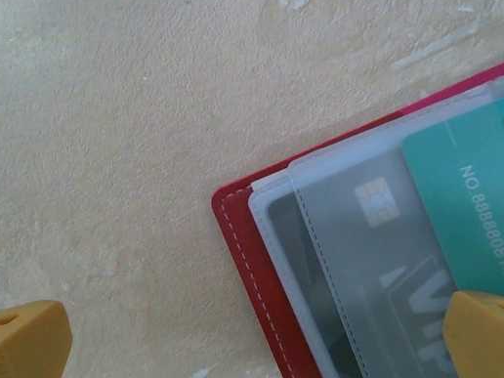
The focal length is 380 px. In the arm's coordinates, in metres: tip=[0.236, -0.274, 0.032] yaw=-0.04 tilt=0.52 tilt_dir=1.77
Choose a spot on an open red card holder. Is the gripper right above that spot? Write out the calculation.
Open red card holder: at (239, 263)
Spot straight below the gripper: (260, 296)
Gap right in the image: about -0.006 m
Gap up in the image: about 0.009 m
Image right, in the arm's axes = (cos(yaw), sin(yaw)) = (cos(-0.04), sin(-0.04)) = (0.999, -0.040)
Image up, in the arm's axes = (-sin(yaw), cos(yaw)) = (0.040, 0.999)
Move = gap right * image right + gap up * image up = -0.006 * (0.999, -0.040) + 0.009 * (0.040, 0.999) = (-0.006, 0.009) m
Target = tip + move = (0.236, -0.274) + (-0.006, 0.009) = (0.230, -0.265) m
Distance to move = sqrt((-0.006)^2 + 0.009^2) = 0.011 m
Lined up (within 0.02 m)? 0.011 < 0.02, so yes
